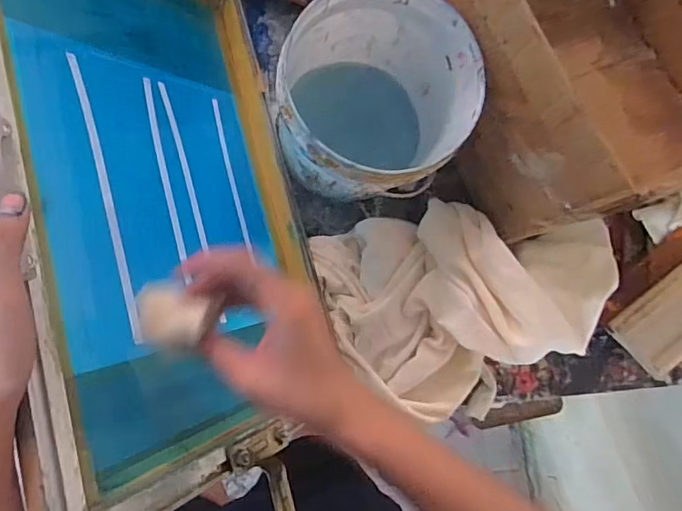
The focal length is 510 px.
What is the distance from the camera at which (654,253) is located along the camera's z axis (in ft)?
2.487

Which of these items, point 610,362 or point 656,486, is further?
point 656,486

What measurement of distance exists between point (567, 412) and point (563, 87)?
1.124 metres

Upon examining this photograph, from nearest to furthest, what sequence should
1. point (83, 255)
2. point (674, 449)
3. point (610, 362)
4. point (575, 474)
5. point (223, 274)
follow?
point (223, 274) < point (83, 255) < point (610, 362) < point (674, 449) < point (575, 474)

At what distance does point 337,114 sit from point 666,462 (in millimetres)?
958

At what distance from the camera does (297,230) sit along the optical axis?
65.4 cm

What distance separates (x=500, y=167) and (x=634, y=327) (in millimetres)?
302

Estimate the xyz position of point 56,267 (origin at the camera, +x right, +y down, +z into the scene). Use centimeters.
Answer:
(-21.9, 0.9, 36.6)

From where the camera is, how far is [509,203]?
0.626 m

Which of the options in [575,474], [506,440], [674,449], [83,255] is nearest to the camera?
[83,255]

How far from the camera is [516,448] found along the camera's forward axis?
1.622 m

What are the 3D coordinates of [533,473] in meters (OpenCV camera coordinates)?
(0.551, 0.634, 1.593)

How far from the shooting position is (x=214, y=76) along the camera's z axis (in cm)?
63.2

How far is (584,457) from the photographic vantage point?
135.4cm

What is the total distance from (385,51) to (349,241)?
252 mm

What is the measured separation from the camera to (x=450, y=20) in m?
0.557

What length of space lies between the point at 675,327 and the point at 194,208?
25.54 inches

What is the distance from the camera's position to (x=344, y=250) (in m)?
0.663

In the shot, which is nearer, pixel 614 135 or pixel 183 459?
pixel 183 459

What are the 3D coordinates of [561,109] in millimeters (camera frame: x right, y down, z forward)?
(202, -138, 493)

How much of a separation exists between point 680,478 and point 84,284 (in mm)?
1165

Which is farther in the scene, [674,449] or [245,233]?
[674,449]

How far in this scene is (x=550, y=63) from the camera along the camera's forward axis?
19.08 inches
